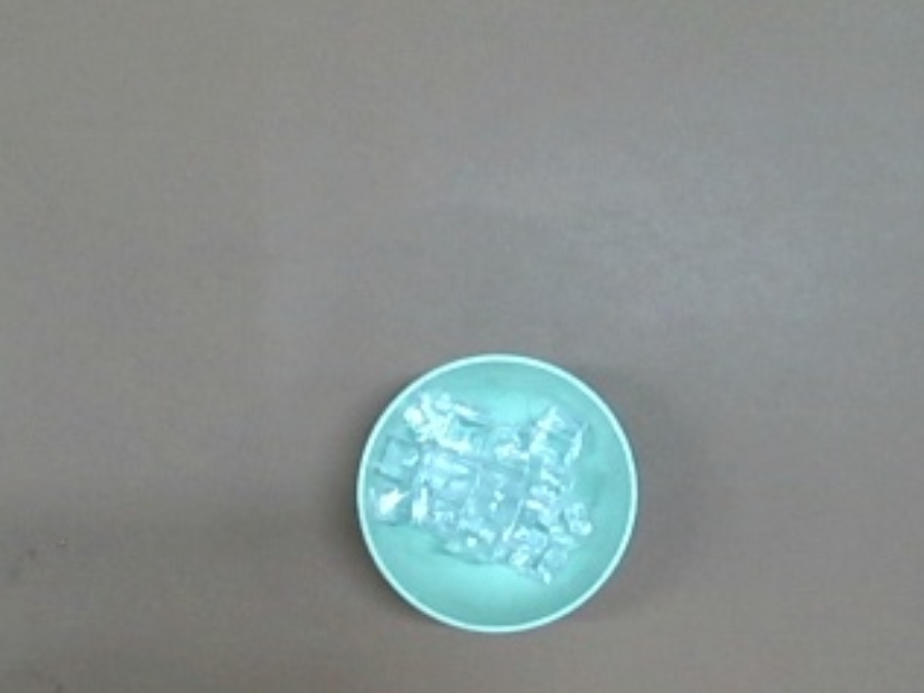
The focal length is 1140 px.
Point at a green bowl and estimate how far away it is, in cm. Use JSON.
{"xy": [489, 597], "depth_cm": 57.8}
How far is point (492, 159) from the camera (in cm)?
57.6
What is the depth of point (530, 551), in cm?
58.1
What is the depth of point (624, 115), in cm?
57.4
